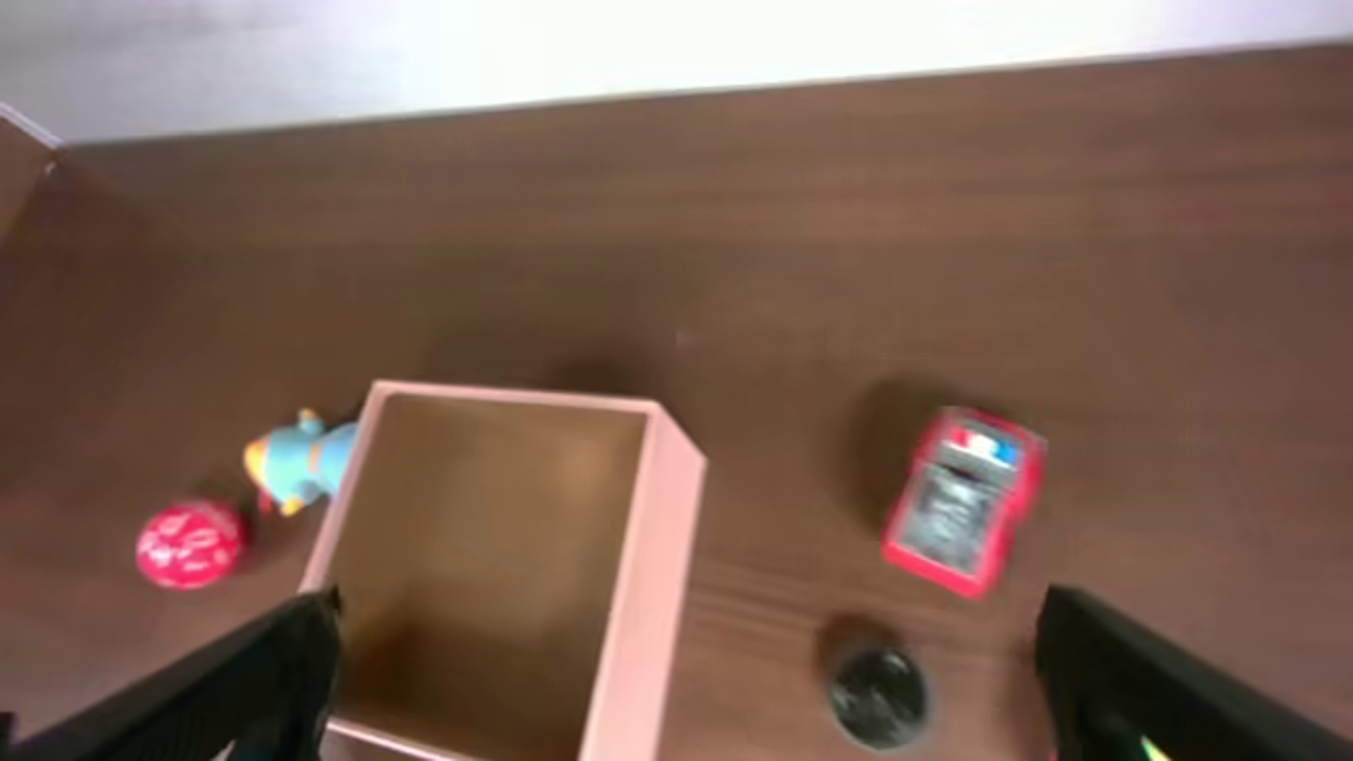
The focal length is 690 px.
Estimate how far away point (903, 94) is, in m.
0.507
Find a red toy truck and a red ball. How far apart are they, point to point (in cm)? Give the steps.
Red toy truck: pixel (960, 508), depth ≈ 32.6 cm
Red ball: pixel (191, 542), depth ≈ 47.2 cm
Gap across the image ≈ 47.4 cm
Depth gap = 47.2 - 32.6 = 14.6 cm
Total distance = √(gap across the image² + depth gap²) = √(47.4² + 14.6²) = 49.6 cm
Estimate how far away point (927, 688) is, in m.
0.339
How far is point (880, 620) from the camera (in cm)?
37.7
